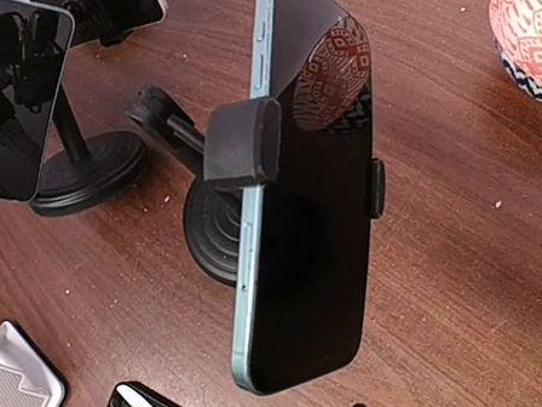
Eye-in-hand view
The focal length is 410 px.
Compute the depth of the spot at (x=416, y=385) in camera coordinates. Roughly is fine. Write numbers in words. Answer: twenty-three centimetres
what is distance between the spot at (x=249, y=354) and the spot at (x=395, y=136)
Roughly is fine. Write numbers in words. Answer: twenty-two centimetres
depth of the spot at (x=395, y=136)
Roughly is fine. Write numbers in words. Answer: twenty-nine centimetres
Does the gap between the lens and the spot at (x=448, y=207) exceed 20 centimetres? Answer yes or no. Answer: yes
